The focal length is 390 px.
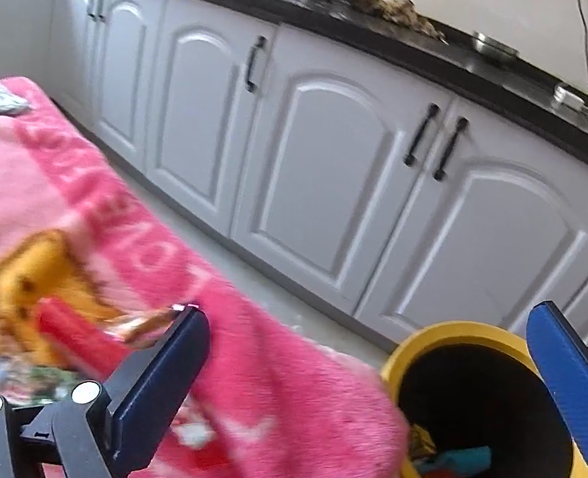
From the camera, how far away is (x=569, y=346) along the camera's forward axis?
0.248 ft

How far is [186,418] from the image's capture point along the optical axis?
21.8 centimetres

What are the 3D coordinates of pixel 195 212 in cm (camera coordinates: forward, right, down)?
(114.3, -29.5, -7.5)

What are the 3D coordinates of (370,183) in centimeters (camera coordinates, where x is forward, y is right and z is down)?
(77.3, 15.3, -11.3)

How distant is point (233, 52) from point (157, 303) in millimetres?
703

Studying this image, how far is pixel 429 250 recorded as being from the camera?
760 millimetres

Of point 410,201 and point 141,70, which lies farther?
point 141,70

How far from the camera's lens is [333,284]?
95.1 centimetres

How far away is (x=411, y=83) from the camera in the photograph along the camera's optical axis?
0.63 m

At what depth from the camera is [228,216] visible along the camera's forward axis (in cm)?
106.2

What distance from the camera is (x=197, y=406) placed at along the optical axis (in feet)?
0.80

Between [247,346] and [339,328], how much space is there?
79.5cm

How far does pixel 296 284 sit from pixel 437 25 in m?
0.87

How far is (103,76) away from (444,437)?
140.7 centimetres

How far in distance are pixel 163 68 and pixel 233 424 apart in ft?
3.28

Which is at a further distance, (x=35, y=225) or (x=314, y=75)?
(x=314, y=75)

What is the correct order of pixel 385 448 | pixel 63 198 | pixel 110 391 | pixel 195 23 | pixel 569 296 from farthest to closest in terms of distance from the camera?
pixel 195 23, pixel 569 296, pixel 63 198, pixel 385 448, pixel 110 391

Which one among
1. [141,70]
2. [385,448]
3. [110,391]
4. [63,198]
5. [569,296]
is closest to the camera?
[110,391]

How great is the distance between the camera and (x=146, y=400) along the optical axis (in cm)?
8.0

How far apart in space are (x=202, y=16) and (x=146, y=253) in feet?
2.43

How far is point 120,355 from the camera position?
228 mm

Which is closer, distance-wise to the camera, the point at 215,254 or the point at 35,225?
the point at 35,225

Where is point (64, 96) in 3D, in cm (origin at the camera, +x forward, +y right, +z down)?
(139.8, -102.3, -57.2)
